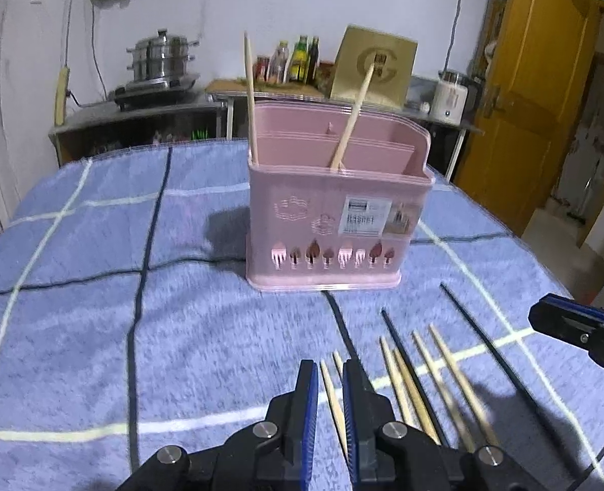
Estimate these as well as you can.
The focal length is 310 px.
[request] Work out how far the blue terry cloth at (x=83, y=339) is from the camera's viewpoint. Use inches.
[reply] Around 7.7 inches
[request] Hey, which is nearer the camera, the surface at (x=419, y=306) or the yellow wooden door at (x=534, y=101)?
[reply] The surface at (x=419, y=306)
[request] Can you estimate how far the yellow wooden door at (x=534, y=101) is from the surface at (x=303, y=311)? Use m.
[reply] Around 1.796 metres
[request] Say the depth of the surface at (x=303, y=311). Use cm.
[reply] Around 24.7 centimetres
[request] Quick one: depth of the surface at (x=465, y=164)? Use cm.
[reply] Around 139.3 centimetres
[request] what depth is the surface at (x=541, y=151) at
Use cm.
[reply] Around 142.3 centimetres
